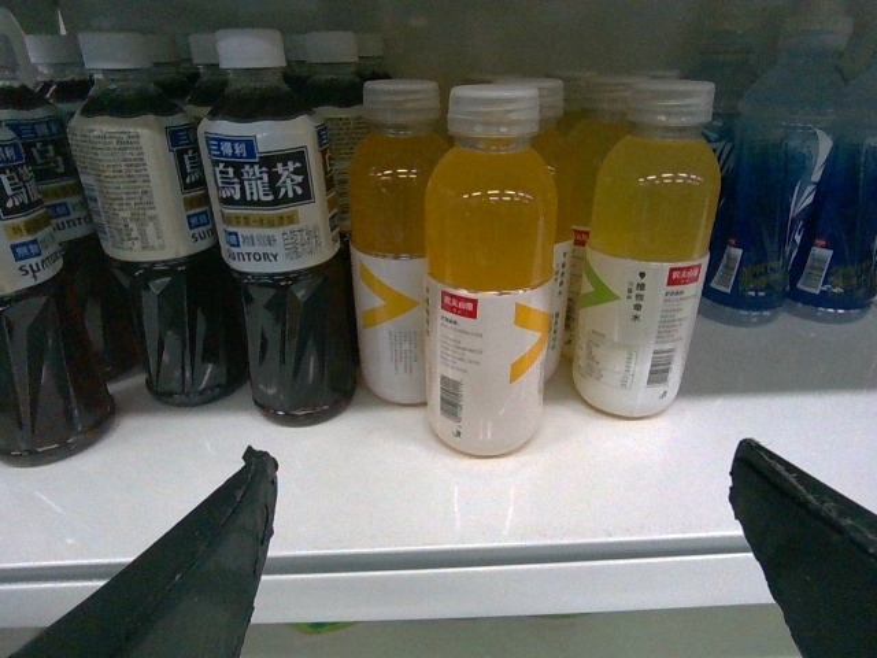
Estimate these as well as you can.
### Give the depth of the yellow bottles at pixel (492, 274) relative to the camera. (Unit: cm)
About 24.9 cm from the camera.

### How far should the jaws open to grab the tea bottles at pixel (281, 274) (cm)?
About 6.0 cm.

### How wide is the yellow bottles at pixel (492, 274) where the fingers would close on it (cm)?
roughly 6.0 cm

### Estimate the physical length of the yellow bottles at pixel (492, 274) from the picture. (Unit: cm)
Maybe 18.1 cm.

